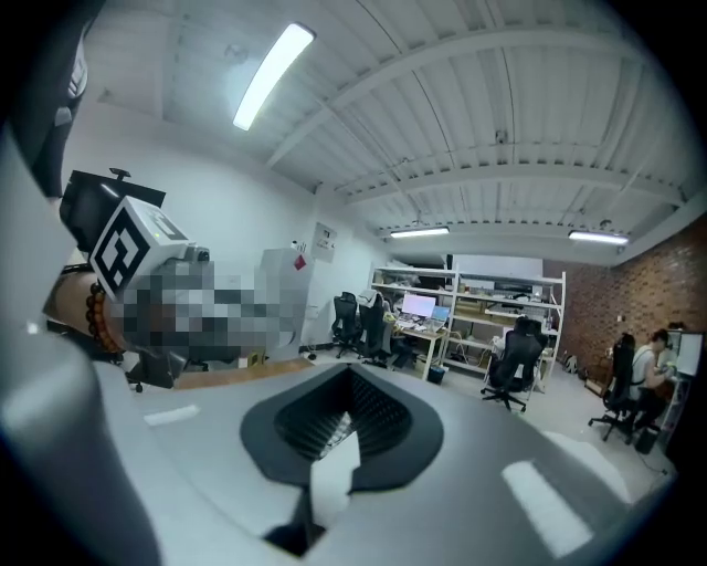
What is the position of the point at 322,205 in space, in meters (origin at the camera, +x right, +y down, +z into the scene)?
(-0.520, -1.190, 2.481)

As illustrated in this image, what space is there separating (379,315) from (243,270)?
1686mm

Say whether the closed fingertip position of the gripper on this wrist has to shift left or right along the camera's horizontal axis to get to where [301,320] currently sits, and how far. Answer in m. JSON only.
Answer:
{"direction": "left", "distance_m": 0.666}

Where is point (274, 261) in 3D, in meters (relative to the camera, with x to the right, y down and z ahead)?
(-0.908, -0.226, 1.792)

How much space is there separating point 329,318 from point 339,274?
76.9 centimetres

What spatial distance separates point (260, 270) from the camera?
1.90 meters

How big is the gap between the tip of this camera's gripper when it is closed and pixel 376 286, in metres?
3.56

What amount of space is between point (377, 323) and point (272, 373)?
4.980 feet

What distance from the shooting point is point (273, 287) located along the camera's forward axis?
1.71 metres

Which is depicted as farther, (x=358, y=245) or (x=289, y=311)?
(x=358, y=245)

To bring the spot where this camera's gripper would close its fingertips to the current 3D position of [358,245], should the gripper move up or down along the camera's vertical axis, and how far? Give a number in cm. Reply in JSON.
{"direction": "up", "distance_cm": 73.9}

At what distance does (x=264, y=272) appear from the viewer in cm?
183.2

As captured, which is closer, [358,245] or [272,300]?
[272,300]

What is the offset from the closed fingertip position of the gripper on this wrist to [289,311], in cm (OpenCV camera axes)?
(-75.7, 29.3, 178.5)

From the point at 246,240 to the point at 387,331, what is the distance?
2057 mm

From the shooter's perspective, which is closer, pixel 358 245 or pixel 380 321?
pixel 380 321

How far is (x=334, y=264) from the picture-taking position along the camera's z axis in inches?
109.25

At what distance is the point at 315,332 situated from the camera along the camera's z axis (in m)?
2.56

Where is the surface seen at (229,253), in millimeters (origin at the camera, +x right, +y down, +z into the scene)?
(-1481, -327, 1707)

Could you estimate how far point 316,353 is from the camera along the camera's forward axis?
2.54 meters

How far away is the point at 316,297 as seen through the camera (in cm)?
254.1

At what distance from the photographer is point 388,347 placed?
1.97 metres

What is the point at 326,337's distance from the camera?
9.046 ft

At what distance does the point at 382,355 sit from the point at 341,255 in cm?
173.5

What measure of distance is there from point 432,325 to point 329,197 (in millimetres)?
2587
